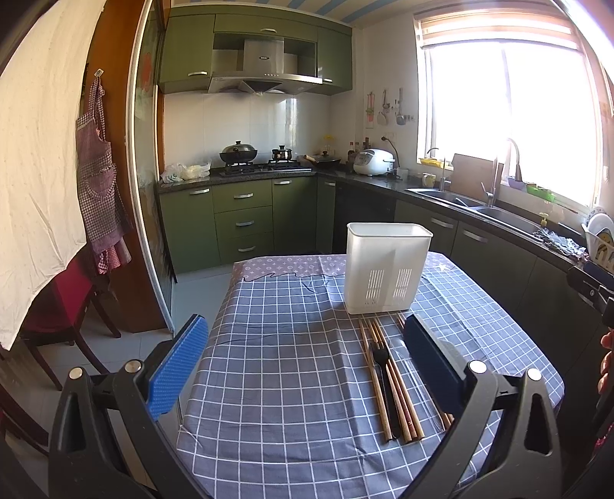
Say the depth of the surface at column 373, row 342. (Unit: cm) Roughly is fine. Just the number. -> 36
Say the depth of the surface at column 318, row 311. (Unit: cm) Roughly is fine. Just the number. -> 43
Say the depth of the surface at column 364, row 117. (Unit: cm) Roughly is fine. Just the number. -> 195
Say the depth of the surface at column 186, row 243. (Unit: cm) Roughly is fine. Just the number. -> 167
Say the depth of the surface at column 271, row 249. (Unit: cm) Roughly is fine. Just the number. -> 203
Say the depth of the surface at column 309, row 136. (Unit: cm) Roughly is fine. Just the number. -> 231
